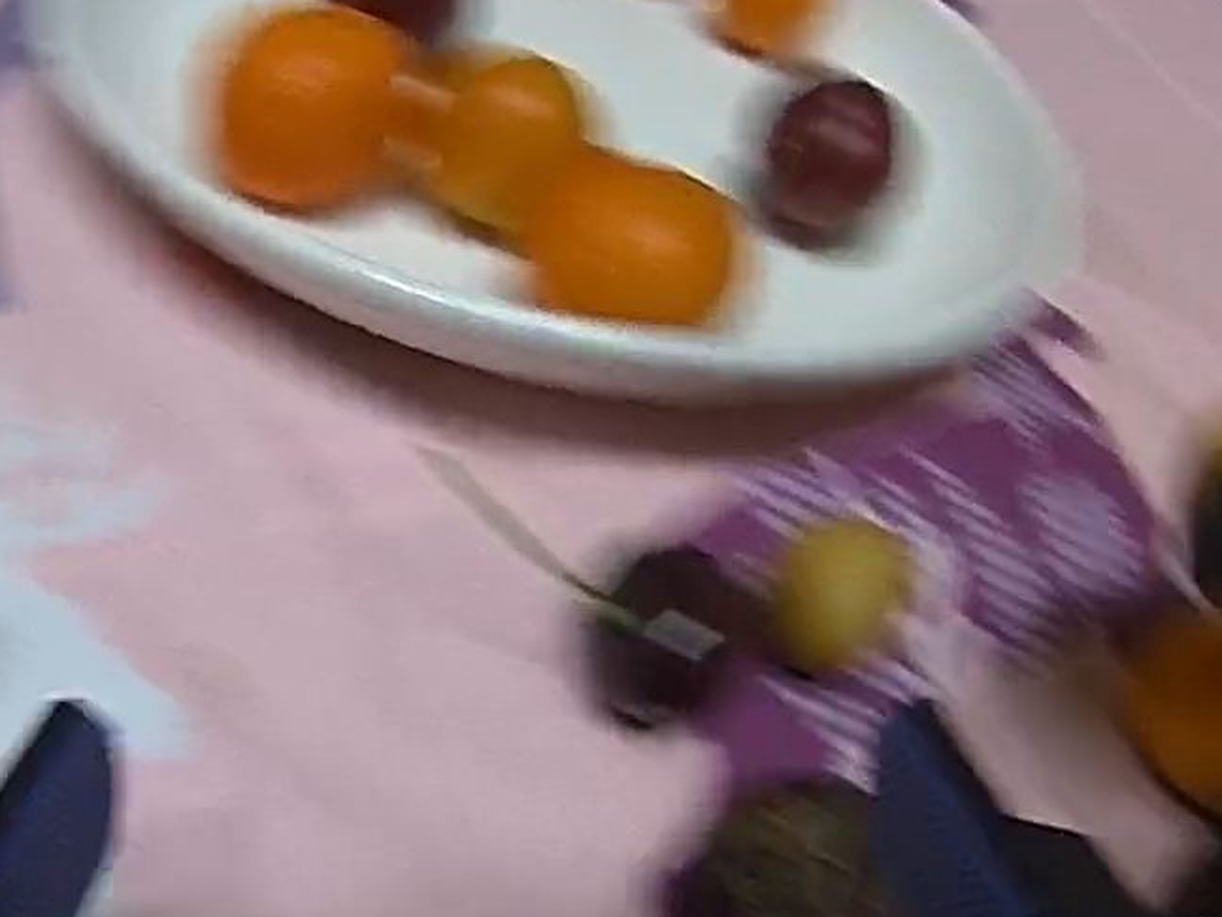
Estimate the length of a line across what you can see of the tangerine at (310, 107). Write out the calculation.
Physical span ≈ 3.5 cm
Edges: (218, 84), (389, 127)
Span in the image = √((389 − 218)² + (127 − 84)²) = 176 px
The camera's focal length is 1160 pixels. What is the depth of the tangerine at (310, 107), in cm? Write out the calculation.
Depth = focal length × physical span ÷ span in the image = 1160 × 3.5 ÷ 176 = 23.1 cm
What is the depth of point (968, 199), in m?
0.279
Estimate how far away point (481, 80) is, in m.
0.221
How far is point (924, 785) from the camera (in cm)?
9.4
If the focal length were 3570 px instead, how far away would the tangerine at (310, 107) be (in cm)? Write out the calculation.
Depth = focal length × physical span ÷ span in the image = 3570 × 3.5 ÷ 176 = 71.0 cm
